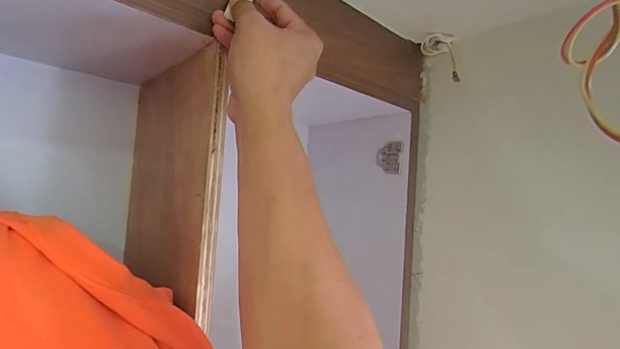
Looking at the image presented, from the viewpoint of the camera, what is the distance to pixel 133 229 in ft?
1.642

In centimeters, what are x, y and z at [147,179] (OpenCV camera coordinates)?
(-21.9, 0.7, 47.2)

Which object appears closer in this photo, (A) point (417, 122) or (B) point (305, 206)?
(B) point (305, 206)

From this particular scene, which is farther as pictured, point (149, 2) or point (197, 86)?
point (197, 86)

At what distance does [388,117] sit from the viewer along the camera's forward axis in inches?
23.53

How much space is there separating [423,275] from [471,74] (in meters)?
0.323

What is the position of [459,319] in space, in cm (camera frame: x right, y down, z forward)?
(22.7, 22.1, 53.4)

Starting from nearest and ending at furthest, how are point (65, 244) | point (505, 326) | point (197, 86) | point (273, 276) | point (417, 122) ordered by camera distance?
point (273, 276) → point (65, 244) → point (197, 86) → point (505, 326) → point (417, 122)

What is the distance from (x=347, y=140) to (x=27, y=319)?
51.7 centimetres

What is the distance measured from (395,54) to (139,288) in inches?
18.36

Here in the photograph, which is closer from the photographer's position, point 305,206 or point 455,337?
point 305,206

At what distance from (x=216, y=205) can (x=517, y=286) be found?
1.361 feet

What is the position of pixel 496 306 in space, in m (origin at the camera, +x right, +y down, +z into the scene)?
(0.267, 0.189, 0.501)

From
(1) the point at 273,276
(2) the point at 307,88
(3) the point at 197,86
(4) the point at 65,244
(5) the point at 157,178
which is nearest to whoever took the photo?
(1) the point at 273,276

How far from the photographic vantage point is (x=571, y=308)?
16.02 inches

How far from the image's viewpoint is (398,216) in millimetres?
574

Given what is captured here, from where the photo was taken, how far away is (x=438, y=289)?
21.80 inches

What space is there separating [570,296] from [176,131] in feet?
1.627

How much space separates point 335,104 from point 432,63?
23.0 centimetres

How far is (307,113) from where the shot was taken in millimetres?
798

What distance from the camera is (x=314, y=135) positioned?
0.726m

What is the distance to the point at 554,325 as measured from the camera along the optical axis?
429 mm

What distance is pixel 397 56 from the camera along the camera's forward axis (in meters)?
0.547
